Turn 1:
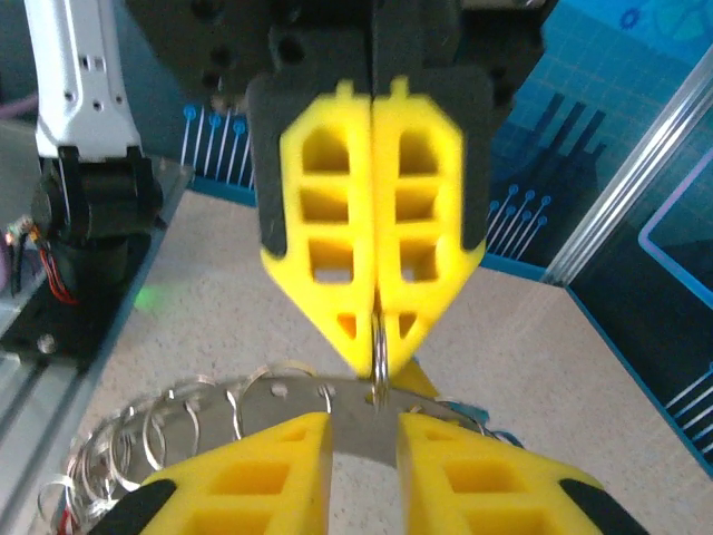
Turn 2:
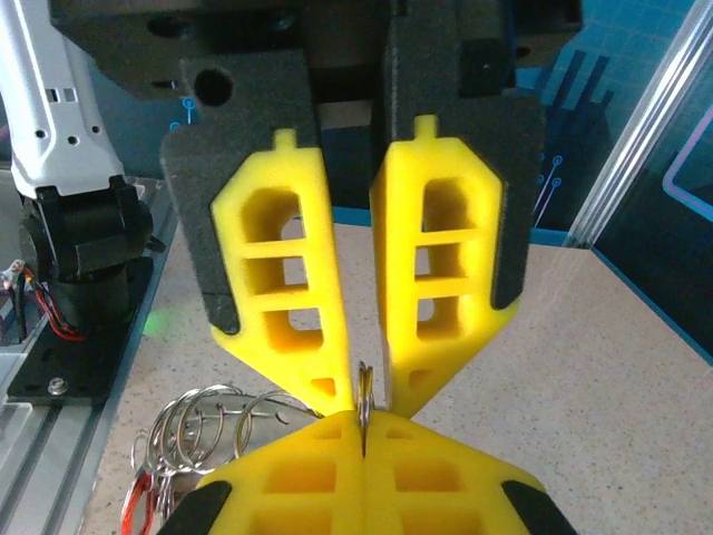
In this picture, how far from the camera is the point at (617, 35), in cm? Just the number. 65.4
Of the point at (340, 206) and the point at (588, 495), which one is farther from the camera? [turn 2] point at (340, 206)
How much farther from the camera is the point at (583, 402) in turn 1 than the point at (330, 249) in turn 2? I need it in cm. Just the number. 49.1
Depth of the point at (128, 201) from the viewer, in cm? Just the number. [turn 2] 34.4
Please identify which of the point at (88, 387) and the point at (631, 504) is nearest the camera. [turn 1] point at (88, 387)
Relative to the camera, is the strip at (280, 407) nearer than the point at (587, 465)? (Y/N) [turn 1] Y
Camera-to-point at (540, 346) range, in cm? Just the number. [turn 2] 53.5
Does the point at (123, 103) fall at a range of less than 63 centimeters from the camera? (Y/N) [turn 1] Y
